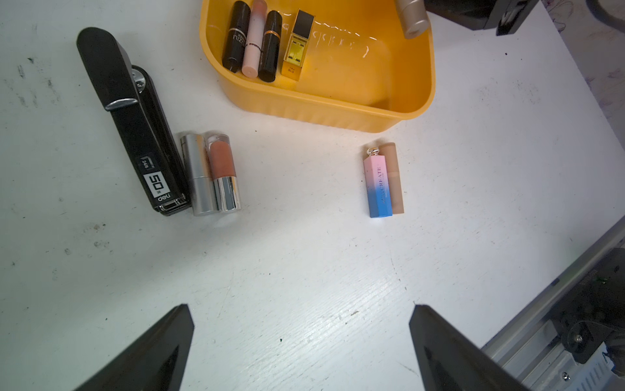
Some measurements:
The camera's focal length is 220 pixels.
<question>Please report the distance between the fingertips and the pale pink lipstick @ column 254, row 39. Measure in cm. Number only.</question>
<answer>26.9</answer>
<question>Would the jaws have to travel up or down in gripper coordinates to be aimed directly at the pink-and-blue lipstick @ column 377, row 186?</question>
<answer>down</answer>
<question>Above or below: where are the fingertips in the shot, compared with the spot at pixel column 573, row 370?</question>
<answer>Above</answer>
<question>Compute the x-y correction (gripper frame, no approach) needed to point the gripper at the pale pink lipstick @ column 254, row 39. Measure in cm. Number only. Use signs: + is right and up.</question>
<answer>[-6.1, 12.0]</answer>
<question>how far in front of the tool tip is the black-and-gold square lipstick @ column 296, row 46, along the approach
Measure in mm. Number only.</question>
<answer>238</answer>
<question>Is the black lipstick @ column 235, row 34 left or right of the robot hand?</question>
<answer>left</answer>
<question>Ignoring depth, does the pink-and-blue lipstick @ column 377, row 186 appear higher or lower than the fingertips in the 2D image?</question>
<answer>Higher</answer>
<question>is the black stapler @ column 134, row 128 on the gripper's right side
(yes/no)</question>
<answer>No</answer>
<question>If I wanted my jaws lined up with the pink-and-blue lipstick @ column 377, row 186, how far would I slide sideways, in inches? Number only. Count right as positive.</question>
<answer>3.2</answer>
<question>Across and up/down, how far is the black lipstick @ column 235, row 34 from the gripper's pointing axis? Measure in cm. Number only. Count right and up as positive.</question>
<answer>[-8.1, 12.4]</answer>
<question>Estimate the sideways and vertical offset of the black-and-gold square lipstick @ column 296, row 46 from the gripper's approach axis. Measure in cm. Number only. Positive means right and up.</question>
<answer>[-1.4, 11.5]</answer>
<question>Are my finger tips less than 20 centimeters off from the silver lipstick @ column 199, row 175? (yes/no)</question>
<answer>Yes</answer>
